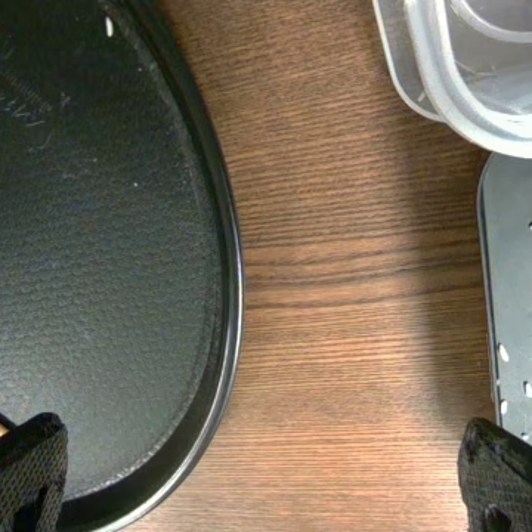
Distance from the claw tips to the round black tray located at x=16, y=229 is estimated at 177mm.
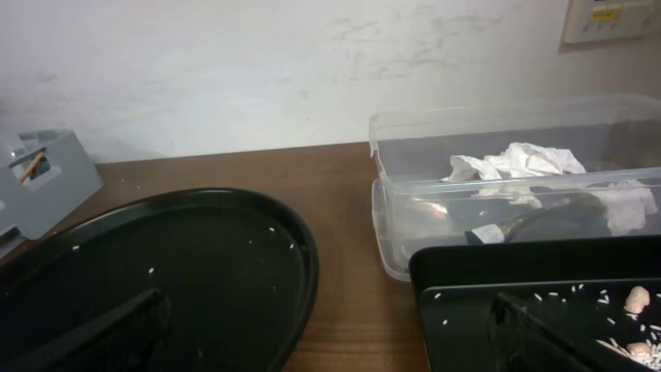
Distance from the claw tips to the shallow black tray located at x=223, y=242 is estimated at 327mm.
